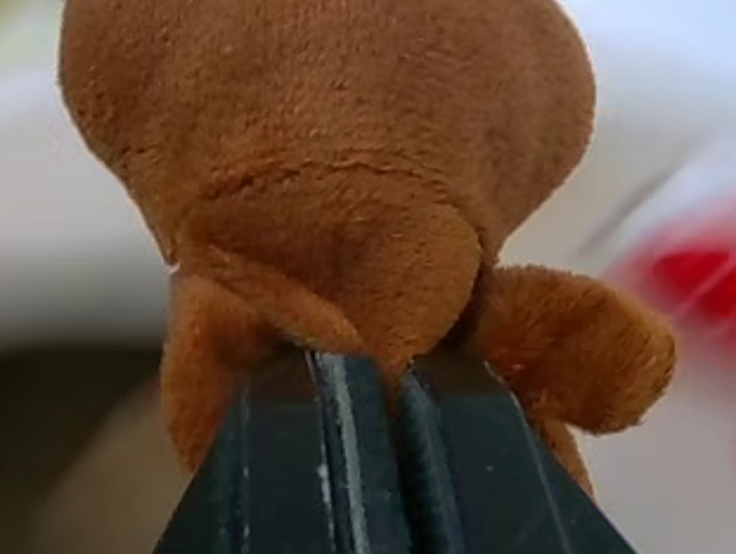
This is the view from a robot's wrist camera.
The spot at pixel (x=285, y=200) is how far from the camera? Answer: 0.099 m.
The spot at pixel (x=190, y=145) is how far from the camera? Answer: 0.104 m.
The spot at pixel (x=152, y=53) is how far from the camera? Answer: 0.106 m.
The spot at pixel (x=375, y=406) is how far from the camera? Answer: 0.080 m.
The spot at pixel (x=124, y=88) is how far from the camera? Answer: 0.108 m.
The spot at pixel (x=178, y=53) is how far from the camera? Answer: 0.105 m.
